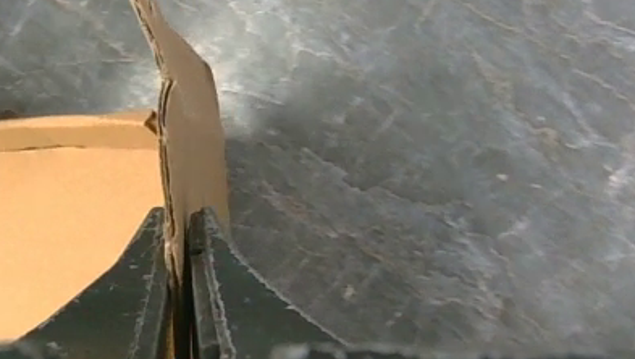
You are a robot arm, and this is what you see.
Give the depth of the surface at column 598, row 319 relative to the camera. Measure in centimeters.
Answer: around 28.3 cm
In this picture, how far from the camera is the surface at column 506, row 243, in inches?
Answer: around 11.2 in
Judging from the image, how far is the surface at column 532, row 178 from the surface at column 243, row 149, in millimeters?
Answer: around 112 mm
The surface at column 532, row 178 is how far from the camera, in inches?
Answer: around 11.2 in
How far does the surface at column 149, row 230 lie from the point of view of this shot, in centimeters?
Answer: around 12.3 cm
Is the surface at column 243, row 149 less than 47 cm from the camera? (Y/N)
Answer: Y
